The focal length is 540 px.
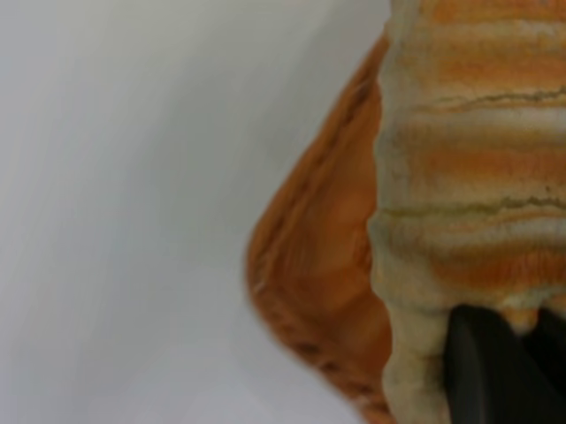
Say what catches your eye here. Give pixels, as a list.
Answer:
- basket (327, 265)
- bread (478, 177)

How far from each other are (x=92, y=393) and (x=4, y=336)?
7.9cm

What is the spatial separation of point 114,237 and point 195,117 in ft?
0.324

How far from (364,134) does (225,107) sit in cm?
13.0

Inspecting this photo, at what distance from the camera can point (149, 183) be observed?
1.184ft

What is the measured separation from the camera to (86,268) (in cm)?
37.4

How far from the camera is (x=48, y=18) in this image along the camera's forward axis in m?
0.378

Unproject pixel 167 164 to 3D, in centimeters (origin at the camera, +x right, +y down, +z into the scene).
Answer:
(-8.0, -3.6, 35.7)

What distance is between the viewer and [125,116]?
36.4cm

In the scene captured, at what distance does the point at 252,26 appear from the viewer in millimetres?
341

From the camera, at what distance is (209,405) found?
13.91 inches

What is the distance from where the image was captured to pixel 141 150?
0.362m

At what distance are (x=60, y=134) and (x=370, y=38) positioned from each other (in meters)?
0.218

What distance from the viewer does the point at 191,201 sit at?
35.3 cm

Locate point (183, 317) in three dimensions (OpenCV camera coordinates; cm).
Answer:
(-6.9, 6.5, 35.6)
